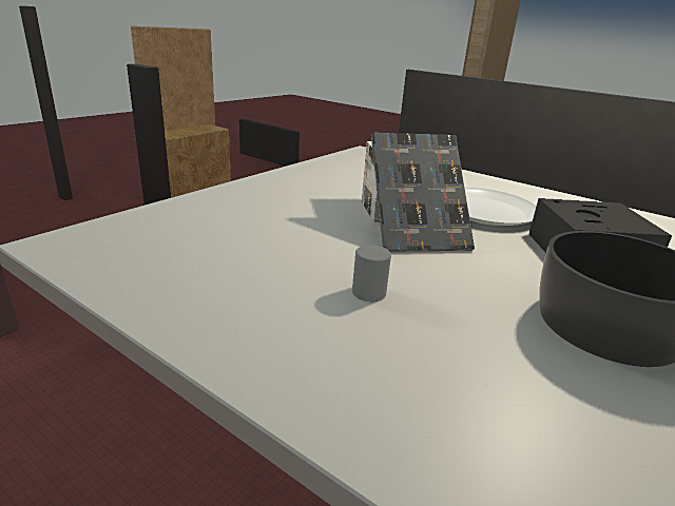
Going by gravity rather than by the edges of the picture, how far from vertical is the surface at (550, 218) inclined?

approximately 0 degrees

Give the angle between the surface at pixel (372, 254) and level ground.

approximately 1 degree

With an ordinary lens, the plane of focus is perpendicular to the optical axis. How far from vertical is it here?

approximately 26 degrees

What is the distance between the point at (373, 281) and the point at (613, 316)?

approximately 23.2 cm

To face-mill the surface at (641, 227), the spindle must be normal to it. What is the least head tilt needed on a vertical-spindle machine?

approximately 0 degrees

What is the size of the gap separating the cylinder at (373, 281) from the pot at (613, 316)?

approximately 16.5 cm

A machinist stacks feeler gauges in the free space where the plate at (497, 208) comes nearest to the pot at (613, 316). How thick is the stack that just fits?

approximately 17.2 cm

